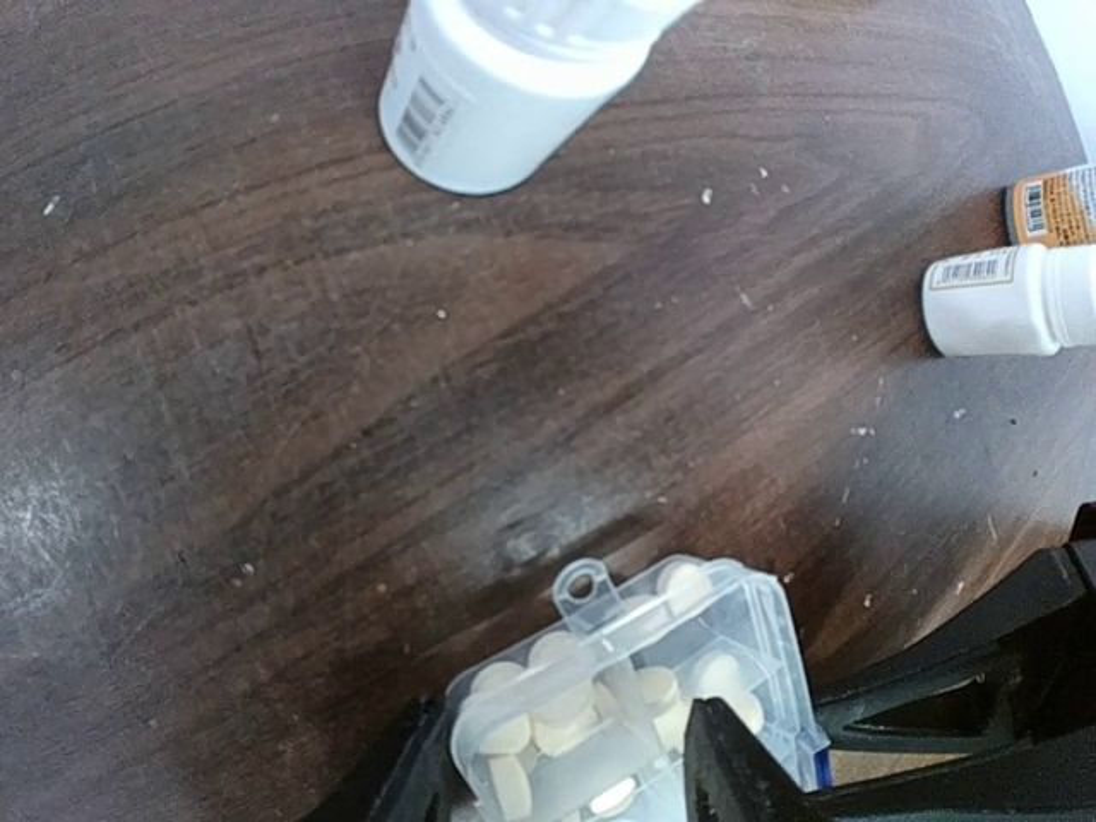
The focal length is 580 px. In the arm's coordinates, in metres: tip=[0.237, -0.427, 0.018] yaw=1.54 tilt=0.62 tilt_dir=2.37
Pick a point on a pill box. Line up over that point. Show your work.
Pill box: at (637, 684)
Where the gripper would land: (569, 727)
Error right in the image ≈ 0.014 m
Error up in the image ≈ 0.006 m
Image right, in the arm's axes = (cos(yaw), sin(yaw)) = (cos(1.54), sin(1.54)) = (0.031, 1.000)
Image up, in the arm's axes = (-sin(yaw), cos(yaw)) = (-1.000, 0.031)
Move = error right × image right + error up × image up = 0.014 × (0.031, 1.000) + 0.006 × (-1.000, 0.031) = (-0.006, 0.014) m
Target = tip + move = (0.237, -0.427) + (-0.006, 0.014) = (0.231, -0.413) m
Distance to move = √((-0.006)² + 0.014²) = 0.015 m
Lined up already (within 0.02 m)? 0.015 < 0.02, so yes
